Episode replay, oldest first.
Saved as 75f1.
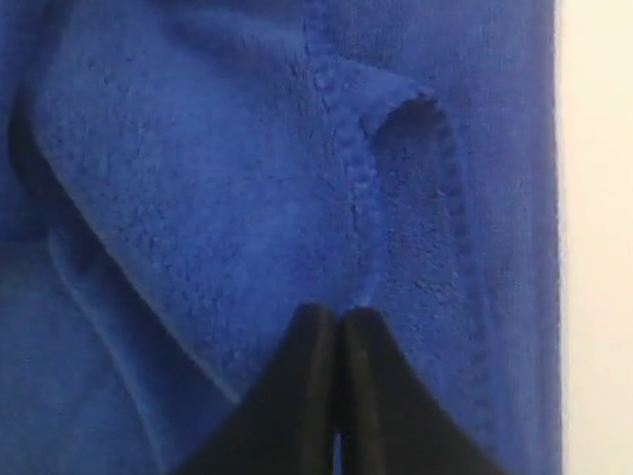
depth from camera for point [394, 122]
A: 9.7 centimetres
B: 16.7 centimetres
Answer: B: 16.7 centimetres
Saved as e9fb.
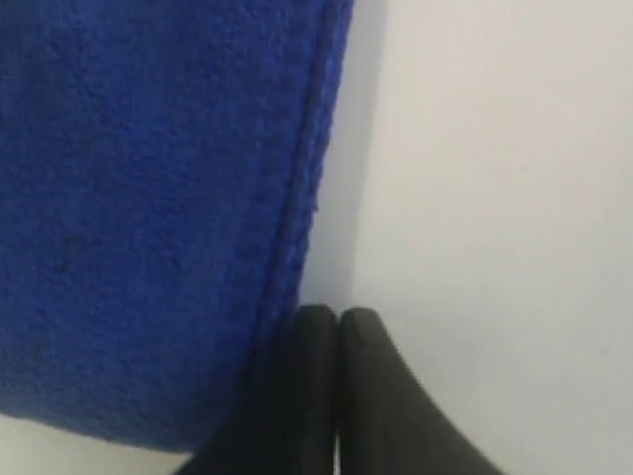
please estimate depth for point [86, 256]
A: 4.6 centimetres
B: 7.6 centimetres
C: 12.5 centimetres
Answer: C: 12.5 centimetres
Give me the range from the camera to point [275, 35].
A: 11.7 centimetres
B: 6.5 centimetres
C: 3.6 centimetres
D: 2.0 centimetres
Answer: A: 11.7 centimetres
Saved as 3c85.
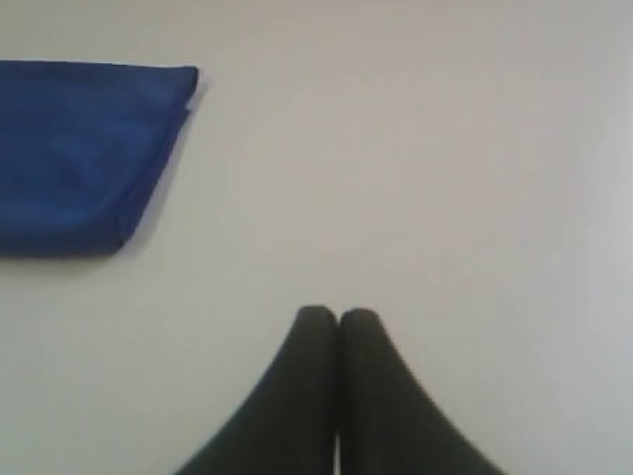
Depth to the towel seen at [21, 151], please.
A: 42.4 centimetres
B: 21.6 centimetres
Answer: A: 42.4 centimetres
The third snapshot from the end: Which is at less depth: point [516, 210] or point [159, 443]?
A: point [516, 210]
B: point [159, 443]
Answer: A: point [516, 210]
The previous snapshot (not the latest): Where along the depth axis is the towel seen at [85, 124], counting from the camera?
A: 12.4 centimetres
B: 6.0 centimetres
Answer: A: 12.4 centimetres
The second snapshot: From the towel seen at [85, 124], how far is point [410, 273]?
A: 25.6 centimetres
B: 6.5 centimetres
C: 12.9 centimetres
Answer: B: 6.5 centimetres
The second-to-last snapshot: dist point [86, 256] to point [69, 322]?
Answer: 1.2 centimetres.
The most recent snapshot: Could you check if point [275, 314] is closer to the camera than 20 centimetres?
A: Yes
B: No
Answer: B: No
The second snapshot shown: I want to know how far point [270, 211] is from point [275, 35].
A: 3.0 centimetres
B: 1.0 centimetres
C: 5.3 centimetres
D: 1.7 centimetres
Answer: A: 3.0 centimetres
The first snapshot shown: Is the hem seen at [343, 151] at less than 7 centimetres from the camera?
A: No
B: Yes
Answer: A: No
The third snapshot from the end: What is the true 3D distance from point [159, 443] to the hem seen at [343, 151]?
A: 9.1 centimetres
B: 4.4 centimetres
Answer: A: 9.1 centimetres
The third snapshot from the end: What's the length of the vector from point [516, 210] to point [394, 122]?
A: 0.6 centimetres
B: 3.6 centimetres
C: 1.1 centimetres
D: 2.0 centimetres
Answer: B: 3.6 centimetres
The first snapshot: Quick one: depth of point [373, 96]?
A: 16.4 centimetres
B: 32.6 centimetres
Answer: A: 16.4 centimetres
